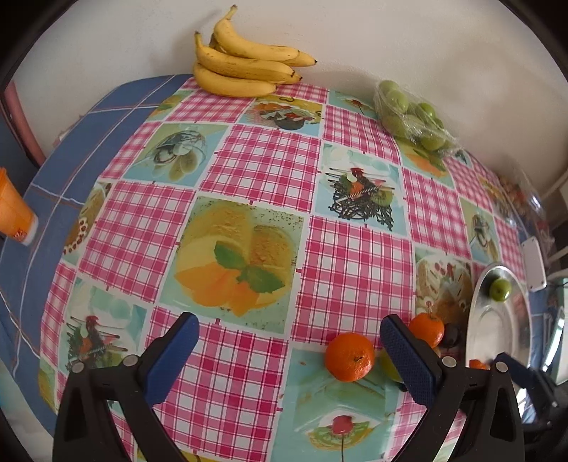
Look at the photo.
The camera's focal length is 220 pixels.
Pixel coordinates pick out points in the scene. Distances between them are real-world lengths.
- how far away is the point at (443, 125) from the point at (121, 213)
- roughly 59.5 centimeters
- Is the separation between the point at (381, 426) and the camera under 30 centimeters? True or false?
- true
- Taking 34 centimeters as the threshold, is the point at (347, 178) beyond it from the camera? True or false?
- false
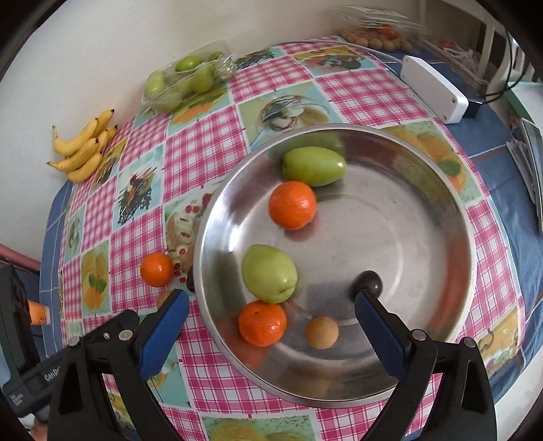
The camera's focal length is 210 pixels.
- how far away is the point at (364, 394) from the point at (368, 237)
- roughly 12.9 centimeters
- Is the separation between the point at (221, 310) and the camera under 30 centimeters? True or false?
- true
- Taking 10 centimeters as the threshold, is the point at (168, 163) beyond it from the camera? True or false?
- true
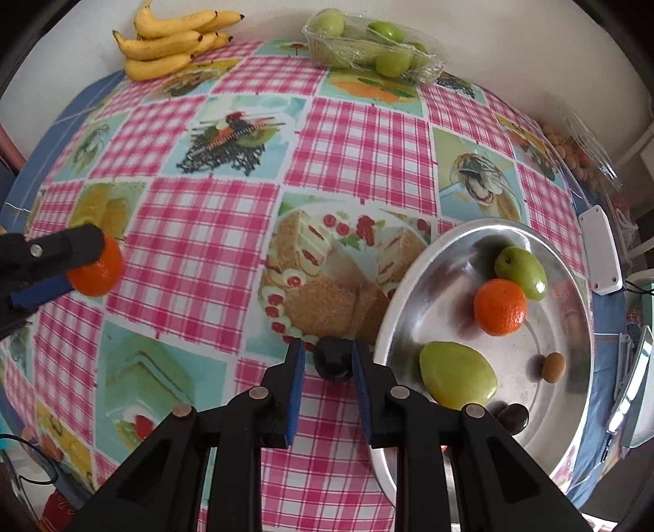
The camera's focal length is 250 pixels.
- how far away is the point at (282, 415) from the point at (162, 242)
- roughly 16.0 centimeters
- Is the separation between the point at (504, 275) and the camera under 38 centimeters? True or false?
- true
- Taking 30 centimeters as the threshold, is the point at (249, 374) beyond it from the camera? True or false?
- false
